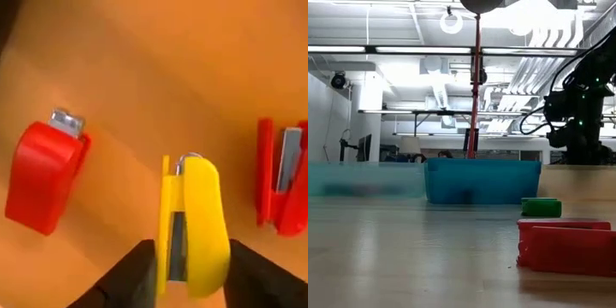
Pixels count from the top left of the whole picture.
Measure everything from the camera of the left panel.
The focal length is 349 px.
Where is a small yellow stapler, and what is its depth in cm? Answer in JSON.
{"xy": [193, 220], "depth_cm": 9.5}
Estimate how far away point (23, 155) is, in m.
0.111
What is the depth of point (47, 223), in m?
0.124
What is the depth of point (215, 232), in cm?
9.5
